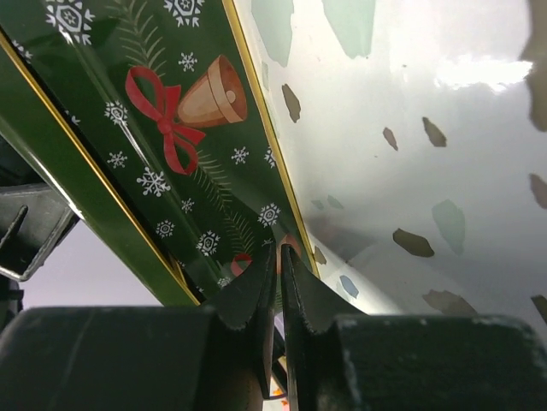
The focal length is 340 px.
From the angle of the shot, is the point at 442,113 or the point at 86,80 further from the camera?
the point at 86,80

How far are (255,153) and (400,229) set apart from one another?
5.8cm

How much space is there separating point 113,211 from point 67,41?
4.9 centimetres

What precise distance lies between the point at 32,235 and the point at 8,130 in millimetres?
159

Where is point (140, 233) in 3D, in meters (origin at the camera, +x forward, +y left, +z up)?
(0.114, 0.048, -0.008)

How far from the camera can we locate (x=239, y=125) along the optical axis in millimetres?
113

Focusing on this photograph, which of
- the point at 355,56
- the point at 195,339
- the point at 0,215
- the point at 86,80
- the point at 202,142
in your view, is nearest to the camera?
the point at 195,339

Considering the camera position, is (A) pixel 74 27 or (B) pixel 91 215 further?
(B) pixel 91 215

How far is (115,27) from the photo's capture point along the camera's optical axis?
0.09 meters

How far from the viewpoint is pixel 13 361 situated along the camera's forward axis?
3.1 cm

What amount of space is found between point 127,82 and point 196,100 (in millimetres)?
20

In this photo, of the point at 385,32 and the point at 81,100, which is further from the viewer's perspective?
the point at 81,100

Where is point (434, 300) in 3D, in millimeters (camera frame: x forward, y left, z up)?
(91, -42, -25)

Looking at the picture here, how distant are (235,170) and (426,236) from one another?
68 mm

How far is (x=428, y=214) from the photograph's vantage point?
0.07 meters

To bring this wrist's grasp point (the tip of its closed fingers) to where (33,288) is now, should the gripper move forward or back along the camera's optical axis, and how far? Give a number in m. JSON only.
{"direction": "forward", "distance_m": 0.556}

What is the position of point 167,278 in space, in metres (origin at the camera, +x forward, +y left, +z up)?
(0.128, 0.043, -0.026)

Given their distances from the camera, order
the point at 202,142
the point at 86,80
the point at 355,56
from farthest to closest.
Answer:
the point at 202,142, the point at 86,80, the point at 355,56

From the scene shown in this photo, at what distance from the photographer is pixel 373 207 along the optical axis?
0.294 feet

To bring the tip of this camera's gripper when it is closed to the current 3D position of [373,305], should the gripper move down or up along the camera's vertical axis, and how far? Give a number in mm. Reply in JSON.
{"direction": "down", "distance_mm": 20}

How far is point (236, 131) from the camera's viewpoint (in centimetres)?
11.3

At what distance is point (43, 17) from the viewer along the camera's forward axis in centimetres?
8.0

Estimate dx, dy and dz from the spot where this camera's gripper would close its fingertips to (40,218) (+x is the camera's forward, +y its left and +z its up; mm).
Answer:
(56, 147, 13)

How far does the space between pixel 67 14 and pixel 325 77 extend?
6.5 centimetres

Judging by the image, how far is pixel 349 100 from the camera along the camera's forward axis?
0.241 feet

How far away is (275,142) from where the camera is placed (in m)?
0.12

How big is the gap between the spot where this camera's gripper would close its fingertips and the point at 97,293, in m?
0.78
